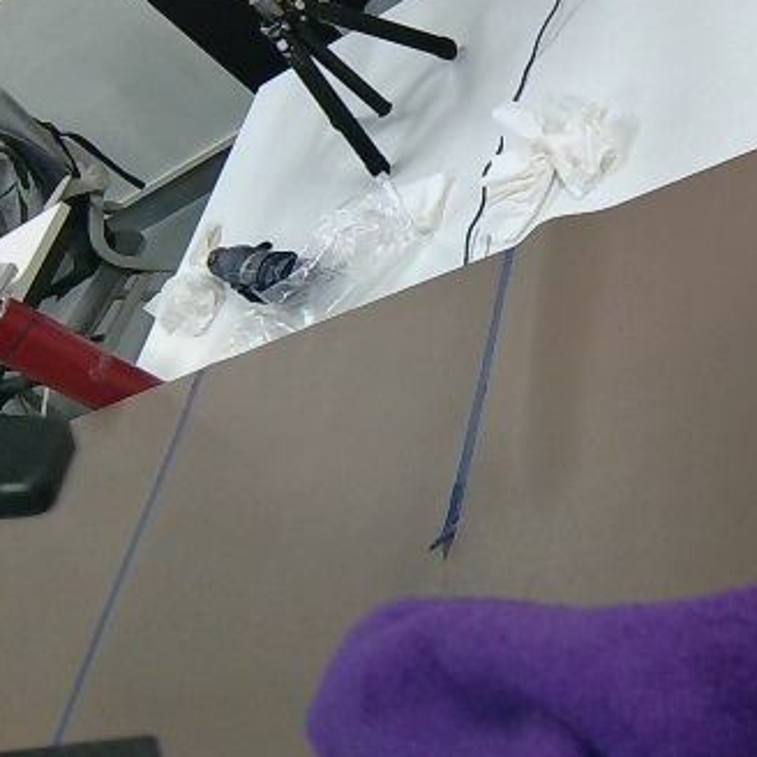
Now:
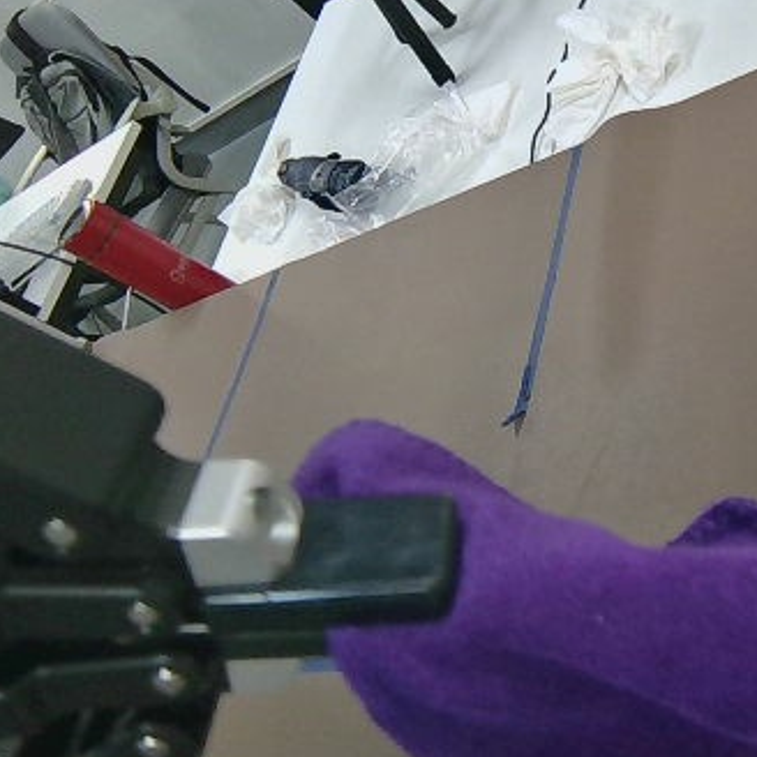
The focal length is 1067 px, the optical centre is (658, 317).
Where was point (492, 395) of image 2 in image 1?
[419, 515]
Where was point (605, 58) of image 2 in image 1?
[541, 153]
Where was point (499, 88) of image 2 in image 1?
[434, 180]
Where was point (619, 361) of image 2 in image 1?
[551, 481]
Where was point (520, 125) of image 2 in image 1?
[454, 219]
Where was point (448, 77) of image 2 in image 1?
[382, 167]
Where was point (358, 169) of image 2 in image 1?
[289, 262]
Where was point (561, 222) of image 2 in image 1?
[493, 330]
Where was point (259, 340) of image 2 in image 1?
[180, 447]
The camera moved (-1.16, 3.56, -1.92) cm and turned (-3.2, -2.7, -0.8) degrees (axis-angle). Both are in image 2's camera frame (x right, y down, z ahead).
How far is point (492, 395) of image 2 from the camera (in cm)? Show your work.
Match in image 1: (419, 515)
Lens distortion: small
With the camera's turn undone = (419, 515) rotated by (3.2, 2.7, 0.8) degrees = (471, 449)
Parallax in y = 449 − 395 = 54 px
Pixels from centre = 449 − 317 = 132 px
Depth = (focal length × move down − pixels from centre × move ahead) ÷ parallax = (1067 × 3.56 − 132 × (-1.92)) ÷ 54 = (3798.52 − (-253.44)) ÷ 54 = 4051.96 ÷ 54 = 75.0 cm
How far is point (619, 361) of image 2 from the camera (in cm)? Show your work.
Match in image 1: (551, 481)
Lens distortion: small
With the camera's turn undone = (551, 481) rotated by (3.2, 2.7, 0.8) degrees = (600, 419)
Parallax in y = 419 − 361 = 58 px
Pixels from centre = 419 − 317 = 102 px
Depth = (focal length × move down − pixels from centre × move ahead) ÷ parallax = (1067 × 3.56 − 102 × (-1.92)) ÷ 58 = (3798.52 − (-195.84)) ÷ 58 = 3994.36 ÷ 58 = 68.9 cm
